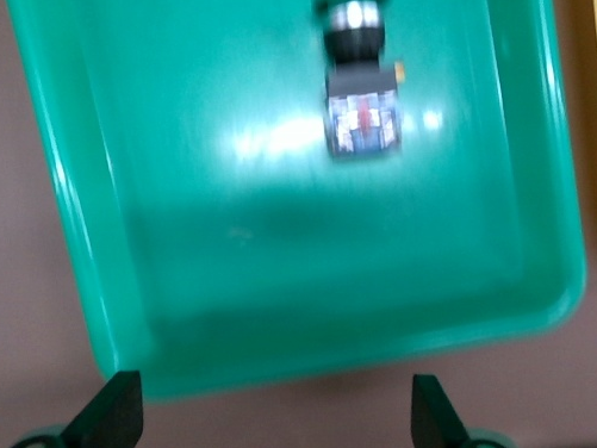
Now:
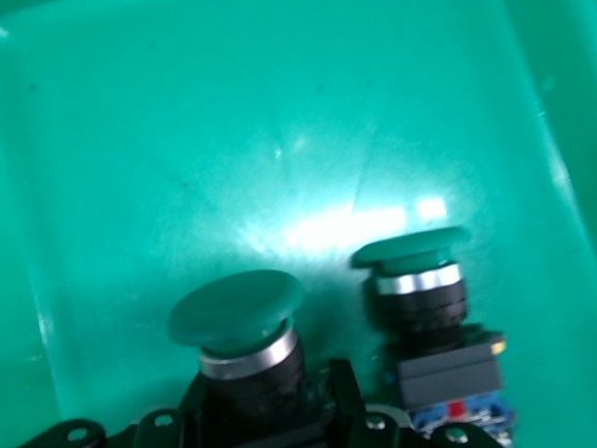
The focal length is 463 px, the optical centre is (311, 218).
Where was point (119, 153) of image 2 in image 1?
out of view
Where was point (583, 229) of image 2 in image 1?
[486, 7]
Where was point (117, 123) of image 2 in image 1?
out of view
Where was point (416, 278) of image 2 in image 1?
[349, 19]
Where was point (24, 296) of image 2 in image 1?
[65, 19]
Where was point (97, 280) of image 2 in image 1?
[118, 14]
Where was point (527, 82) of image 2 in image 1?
out of view
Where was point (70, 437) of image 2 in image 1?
on the gripper
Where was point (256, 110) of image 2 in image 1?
out of view
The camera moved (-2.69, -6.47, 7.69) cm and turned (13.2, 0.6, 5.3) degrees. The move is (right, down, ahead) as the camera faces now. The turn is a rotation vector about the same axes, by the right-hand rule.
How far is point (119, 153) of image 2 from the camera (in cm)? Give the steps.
In image 1: out of view, so can't triangulate
Depth by eye ≈ 18.6 cm
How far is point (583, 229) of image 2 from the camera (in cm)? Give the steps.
In image 1: (486, 7)
Lens distortion: small
Without the rotation = (486, 7) rotated by (-13.2, -0.6, -5.3) degrees = (454, 112)
Disparity in x = 454 - 583 = -129 px
Pixels from centre = 454 - 311 = 143 px
Depth = (focal length * move right - pixels from centre * move ahead) / disparity = (463 * (-2.69) - 143 * 7.69) / (-129) = (-1245.47 - 1099.67) / (-129) = -2345.14 / (-129) = 18.2 cm
